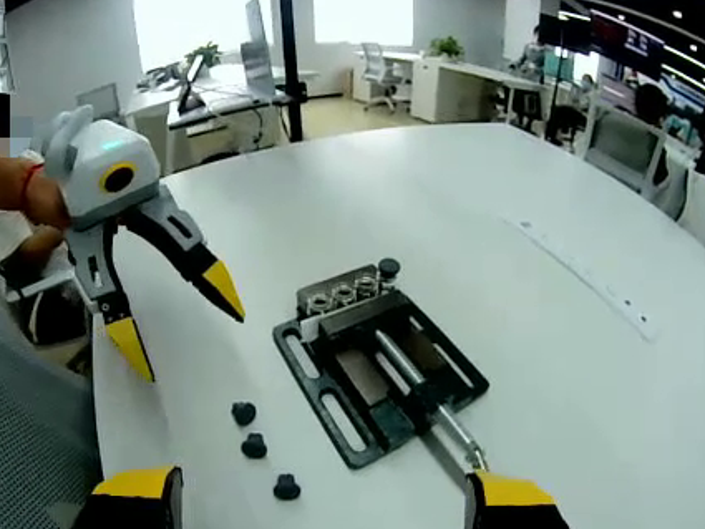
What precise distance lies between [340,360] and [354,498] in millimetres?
107

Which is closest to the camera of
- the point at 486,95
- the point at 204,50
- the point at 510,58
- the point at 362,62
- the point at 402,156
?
the point at 402,156

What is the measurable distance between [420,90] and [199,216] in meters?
3.69

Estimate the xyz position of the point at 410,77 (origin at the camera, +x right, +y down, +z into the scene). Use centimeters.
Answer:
(74.6, -227.7, 379.7)

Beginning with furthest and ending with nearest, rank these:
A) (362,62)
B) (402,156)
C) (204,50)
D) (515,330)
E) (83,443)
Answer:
(362,62)
(204,50)
(402,156)
(515,330)
(83,443)

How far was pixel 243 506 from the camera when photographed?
0.623 feet

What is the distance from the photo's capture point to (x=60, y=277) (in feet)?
2.20

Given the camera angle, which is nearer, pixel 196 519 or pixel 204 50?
pixel 196 519

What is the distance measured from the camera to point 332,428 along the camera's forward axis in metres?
0.24

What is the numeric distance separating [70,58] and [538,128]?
18.218 feet

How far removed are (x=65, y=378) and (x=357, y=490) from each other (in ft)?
0.92

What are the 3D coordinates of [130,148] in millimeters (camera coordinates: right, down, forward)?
(-142, -81, 189)

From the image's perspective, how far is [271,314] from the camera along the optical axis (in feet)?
1.11

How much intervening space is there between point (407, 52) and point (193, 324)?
17.270 ft

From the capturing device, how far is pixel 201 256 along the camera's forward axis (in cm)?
25.7

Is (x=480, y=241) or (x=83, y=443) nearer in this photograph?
(x=83, y=443)

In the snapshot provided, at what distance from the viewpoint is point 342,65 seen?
4295mm

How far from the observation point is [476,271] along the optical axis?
16.07 inches

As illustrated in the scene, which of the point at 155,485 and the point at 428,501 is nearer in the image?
the point at 155,485

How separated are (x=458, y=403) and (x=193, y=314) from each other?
26.9cm

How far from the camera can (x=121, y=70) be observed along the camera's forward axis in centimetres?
298.8

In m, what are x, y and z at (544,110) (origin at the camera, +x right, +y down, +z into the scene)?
(2.303, -1.872, 3.439)

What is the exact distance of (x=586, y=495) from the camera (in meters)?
0.19
